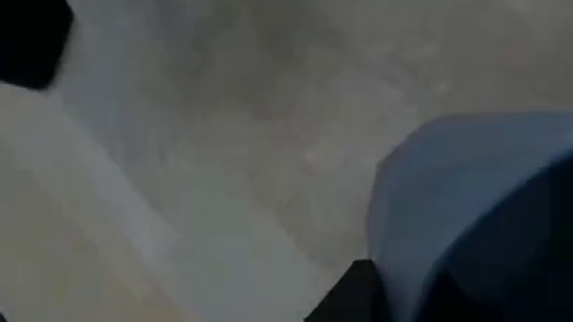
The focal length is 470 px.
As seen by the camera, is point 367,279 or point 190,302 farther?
point 190,302

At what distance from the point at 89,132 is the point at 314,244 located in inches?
5.54

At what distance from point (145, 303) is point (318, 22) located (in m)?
0.170

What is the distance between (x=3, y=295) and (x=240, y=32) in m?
0.205

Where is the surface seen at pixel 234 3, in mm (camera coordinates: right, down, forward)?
(-25, -78, 247)

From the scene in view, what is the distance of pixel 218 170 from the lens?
0.244 m

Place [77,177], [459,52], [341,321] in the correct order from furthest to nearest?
[77,177]
[459,52]
[341,321]

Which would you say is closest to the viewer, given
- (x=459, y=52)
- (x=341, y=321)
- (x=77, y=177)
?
(x=341, y=321)

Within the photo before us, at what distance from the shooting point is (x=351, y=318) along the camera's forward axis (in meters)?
0.071

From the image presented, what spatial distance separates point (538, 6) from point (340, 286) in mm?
176

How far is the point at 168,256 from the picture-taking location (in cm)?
25.0

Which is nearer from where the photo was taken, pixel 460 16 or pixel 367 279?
pixel 367 279

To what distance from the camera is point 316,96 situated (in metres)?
0.229

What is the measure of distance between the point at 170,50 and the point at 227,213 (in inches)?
3.58

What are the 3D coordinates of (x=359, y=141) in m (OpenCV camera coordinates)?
(0.034, -0.009, 0.220)

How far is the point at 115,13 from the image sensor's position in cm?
27.1

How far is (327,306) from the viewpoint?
0.077 meters

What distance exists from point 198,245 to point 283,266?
4.7cm

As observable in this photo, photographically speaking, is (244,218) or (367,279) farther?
(244,218)

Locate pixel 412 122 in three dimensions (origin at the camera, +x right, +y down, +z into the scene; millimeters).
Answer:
(58, -18, 212)

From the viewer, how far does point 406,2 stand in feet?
0.713

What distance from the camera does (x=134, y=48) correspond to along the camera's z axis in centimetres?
26.6

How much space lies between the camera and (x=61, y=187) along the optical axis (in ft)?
0.907
